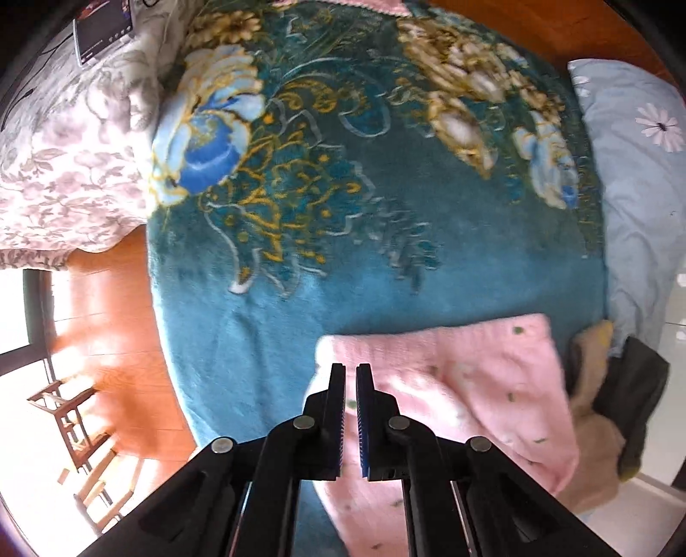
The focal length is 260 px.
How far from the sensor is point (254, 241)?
9.31 inches

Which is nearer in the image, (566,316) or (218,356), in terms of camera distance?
(218,356)

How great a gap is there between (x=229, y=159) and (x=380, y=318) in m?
0.229

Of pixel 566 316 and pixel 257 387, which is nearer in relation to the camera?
pixel 257 387

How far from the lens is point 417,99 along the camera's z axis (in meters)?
0.269

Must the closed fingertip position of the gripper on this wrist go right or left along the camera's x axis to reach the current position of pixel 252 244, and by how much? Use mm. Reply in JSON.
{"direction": "left", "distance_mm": 89}

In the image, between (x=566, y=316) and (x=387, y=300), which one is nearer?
(x=387, y=300)

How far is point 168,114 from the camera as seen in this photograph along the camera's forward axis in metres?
0.208

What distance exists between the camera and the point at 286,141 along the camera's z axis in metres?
0.238

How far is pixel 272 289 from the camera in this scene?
9.48 inches

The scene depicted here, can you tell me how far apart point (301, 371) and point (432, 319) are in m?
0.148

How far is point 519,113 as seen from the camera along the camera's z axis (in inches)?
12.33

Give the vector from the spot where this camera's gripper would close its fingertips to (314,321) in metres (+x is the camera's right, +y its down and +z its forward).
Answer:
(-0.030, -0.011, 0.119)

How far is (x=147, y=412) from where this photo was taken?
1.916ft

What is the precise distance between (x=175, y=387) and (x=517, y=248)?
0.459m

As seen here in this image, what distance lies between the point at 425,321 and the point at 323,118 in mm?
251

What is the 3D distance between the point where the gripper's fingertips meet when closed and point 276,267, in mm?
143

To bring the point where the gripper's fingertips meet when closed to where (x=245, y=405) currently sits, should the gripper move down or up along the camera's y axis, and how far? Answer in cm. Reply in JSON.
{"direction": "down", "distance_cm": 7.3}

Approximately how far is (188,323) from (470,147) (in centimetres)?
40.0

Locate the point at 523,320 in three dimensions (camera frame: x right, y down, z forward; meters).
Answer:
(0.222, 0.030, 0.279)

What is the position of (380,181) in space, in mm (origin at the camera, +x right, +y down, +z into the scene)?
(36, -122, 261)

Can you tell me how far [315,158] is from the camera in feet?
0.804

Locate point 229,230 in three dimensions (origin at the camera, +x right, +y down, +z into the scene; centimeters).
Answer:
(-11.2, -6.4, 23.1)

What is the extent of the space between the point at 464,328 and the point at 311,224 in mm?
195

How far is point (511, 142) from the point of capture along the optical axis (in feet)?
1.011
